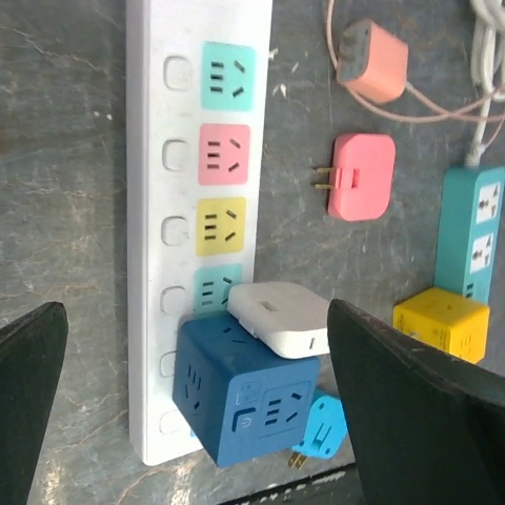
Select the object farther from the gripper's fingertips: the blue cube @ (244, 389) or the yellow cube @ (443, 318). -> The yellow cube
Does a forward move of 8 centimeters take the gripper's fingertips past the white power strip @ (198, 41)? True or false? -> False
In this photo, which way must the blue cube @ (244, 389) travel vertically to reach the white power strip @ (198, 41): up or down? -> Up
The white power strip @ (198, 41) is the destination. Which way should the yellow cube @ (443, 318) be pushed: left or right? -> Left
